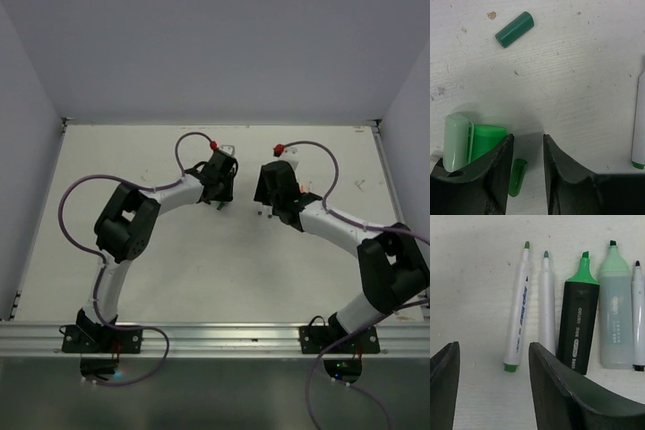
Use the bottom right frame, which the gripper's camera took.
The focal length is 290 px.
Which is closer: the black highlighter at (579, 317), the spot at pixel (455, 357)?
the spot at pixel (455, 357)
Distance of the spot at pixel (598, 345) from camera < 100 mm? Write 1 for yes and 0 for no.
0
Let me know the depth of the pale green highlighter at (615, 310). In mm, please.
233 mm
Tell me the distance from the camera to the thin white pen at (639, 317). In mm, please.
236 mm
